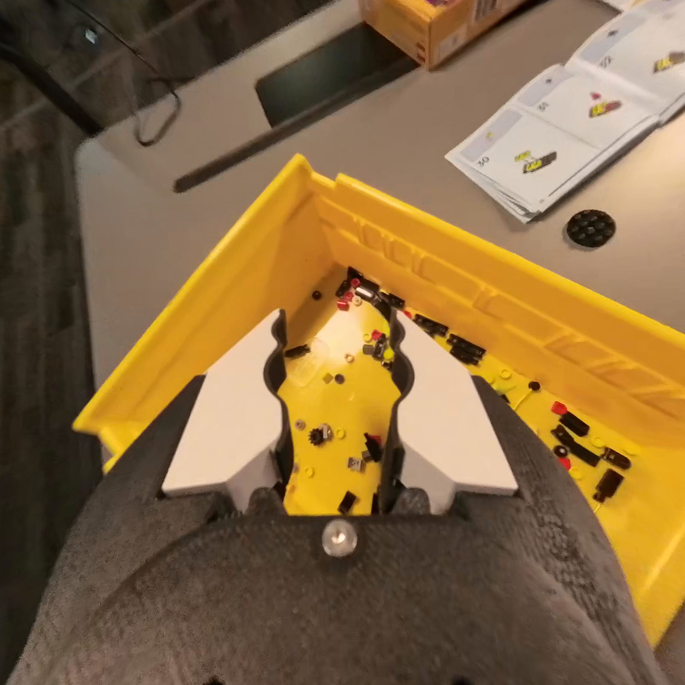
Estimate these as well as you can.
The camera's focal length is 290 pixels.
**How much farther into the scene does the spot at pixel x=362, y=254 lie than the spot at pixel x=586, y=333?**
0.085 metres

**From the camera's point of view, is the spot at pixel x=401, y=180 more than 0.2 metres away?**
yes

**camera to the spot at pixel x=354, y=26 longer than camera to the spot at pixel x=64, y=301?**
no

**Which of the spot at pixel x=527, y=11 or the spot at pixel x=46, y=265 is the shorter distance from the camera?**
the spot at pixel x=527, y=11

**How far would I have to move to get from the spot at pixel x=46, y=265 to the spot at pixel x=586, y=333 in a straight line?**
2.177 metres

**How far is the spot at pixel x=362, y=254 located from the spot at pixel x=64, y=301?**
1.810 metres

